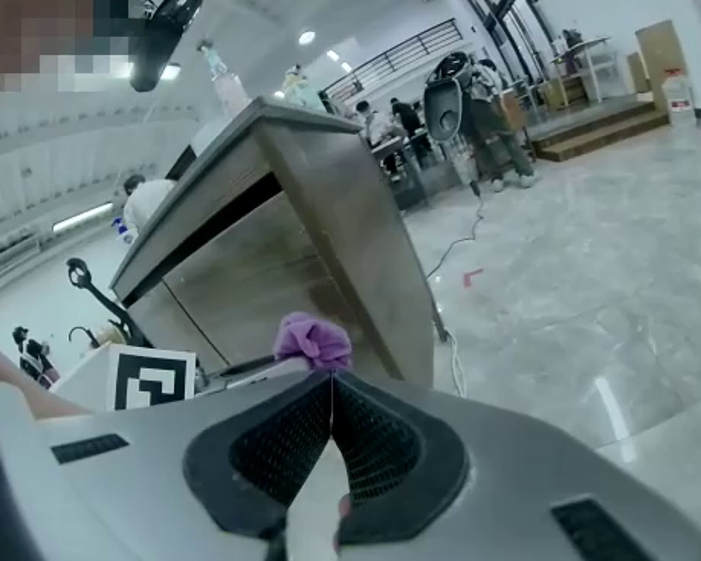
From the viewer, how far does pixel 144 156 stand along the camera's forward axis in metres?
2.717

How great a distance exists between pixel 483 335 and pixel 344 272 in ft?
2.273

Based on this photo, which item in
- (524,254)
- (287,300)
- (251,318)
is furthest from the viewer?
(524,254)

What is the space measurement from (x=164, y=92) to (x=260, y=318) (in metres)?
3.548

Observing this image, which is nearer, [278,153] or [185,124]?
[278,153]

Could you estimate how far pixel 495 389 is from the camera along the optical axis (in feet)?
1.857

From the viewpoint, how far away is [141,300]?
47.1cm

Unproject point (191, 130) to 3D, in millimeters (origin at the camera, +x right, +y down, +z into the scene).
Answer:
(-2689, -2504, 2899)

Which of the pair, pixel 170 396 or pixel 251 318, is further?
pixel 251 318

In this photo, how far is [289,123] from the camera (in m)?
0.226

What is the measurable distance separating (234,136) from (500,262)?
3.765 ft

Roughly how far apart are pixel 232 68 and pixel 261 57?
1.428 ft

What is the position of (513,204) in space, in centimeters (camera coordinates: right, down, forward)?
(114.3, -50.0, 137.7)

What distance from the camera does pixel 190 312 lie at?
0.415 meters

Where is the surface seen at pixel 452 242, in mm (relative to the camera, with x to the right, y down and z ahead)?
(643, -229, 1378)

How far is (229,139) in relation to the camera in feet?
0.635

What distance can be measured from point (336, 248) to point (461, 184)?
267.1 centimetres

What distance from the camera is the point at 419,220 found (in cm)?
199.6

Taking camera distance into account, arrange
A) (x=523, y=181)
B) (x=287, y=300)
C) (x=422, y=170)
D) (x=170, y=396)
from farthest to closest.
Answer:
(x=422, y=170) > (x=523, y=181) > (x=287, y=300) > (x=170, y=396)

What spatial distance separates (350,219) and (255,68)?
150.95 inches

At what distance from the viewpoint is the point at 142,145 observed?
2446 millimetres

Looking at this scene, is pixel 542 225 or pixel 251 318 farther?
pixel 542 225

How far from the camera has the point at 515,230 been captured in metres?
1.129
